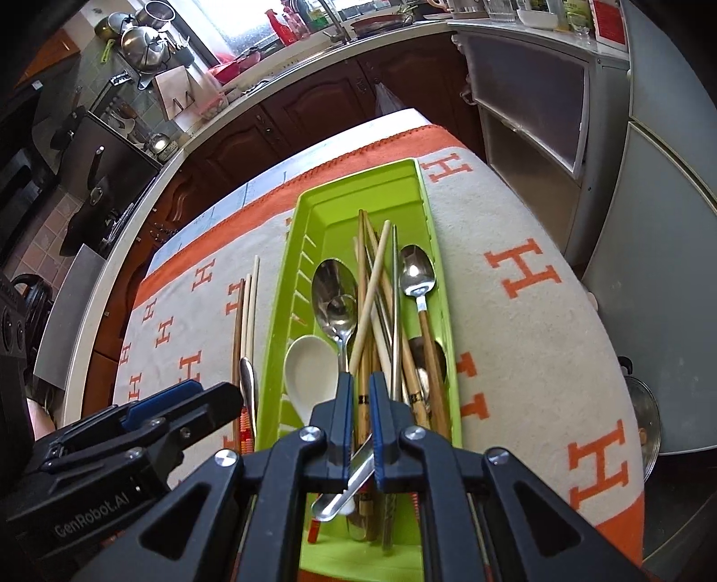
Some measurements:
How far away from the viewer does the spot at (x=487, y=143) sit?
849 millimeters
Estimate how far from the lens the spot at (x=155, y=179) is.
674 millimeters
Identify the one closer to the camera: the spot at (x=570, y=243) or the spot at (x=302, y=234).
the spot at (x=302, y=234)
